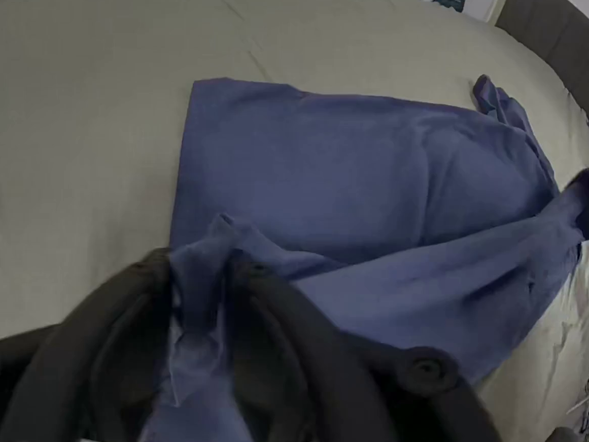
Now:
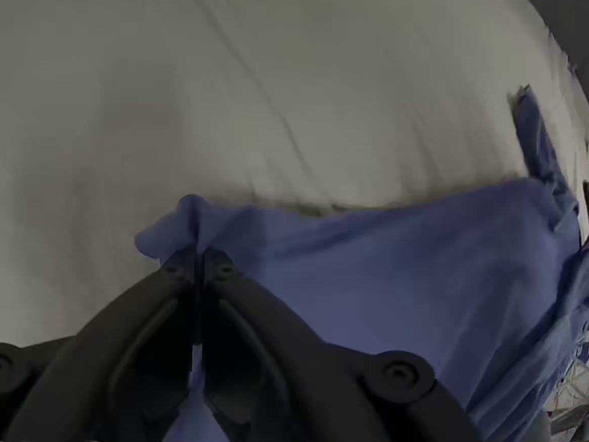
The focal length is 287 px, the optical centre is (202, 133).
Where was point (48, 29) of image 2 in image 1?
[178, 126]
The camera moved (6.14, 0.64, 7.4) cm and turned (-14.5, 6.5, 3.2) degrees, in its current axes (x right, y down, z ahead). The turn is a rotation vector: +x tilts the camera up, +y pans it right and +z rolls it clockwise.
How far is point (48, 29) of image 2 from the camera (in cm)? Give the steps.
Match in image 1: (178, 126)
Lens distortion: too large to triangulate
Depth ≈ 19.4 cm
